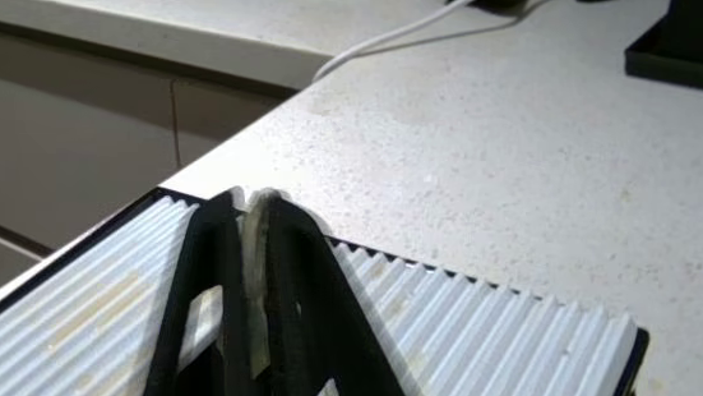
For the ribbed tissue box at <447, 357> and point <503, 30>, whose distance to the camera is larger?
Point <503, 30>
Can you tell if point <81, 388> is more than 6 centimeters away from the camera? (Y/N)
Y
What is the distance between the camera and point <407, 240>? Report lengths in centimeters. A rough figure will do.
49 centimeters
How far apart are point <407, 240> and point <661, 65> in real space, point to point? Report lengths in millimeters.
296 millimeters
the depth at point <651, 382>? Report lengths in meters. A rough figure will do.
0.40 meters
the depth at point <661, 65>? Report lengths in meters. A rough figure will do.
0.68 meters
